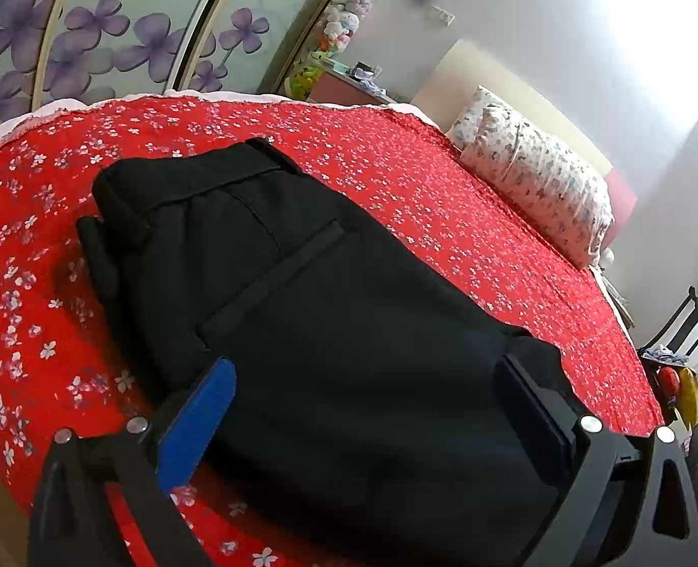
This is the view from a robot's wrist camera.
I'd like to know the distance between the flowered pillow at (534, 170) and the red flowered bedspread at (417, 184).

about 0.70 metres

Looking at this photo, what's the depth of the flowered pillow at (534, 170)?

about 0.93 metres

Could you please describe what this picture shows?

A black garment lies on a bed with a red flowered cover, with a gripper's two jaws in the foreground and patterned pillows near the headboard.

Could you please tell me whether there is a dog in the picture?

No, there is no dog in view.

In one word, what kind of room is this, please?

Bedroom

